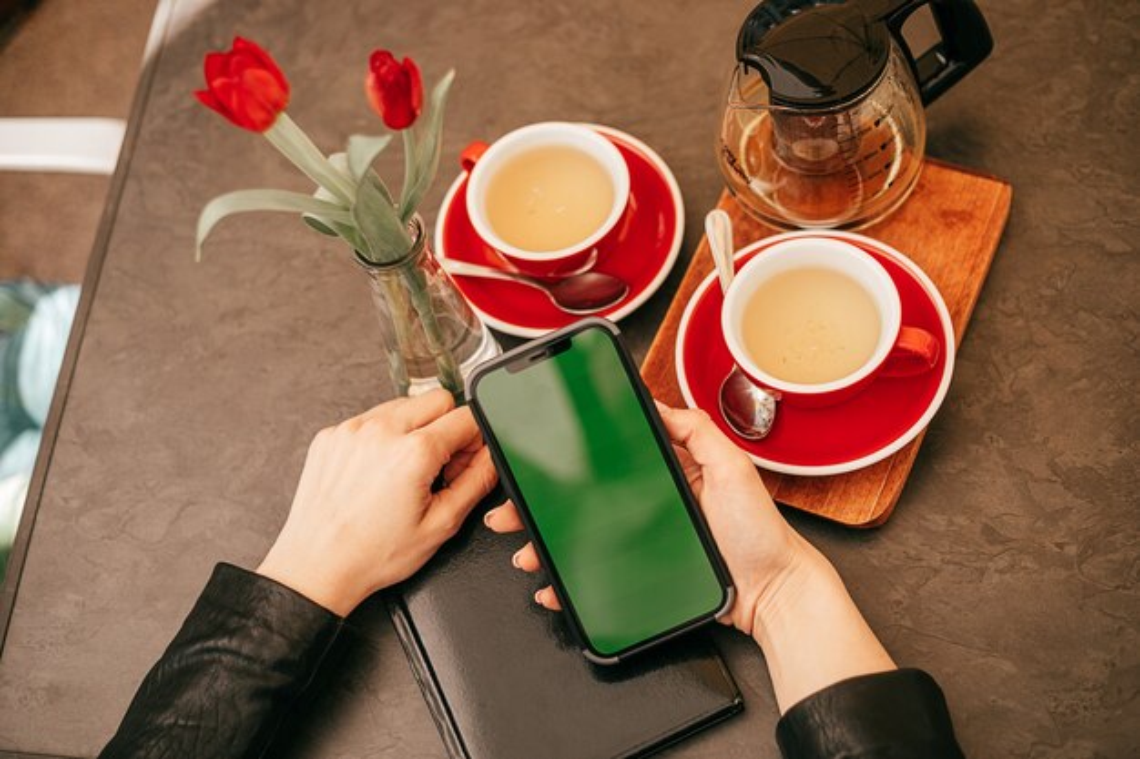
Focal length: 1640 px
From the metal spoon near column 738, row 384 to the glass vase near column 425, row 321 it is 17 cm.
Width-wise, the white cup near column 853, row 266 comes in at 11 cm.
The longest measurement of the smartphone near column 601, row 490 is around 16 cm.
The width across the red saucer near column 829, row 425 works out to 14 cm.
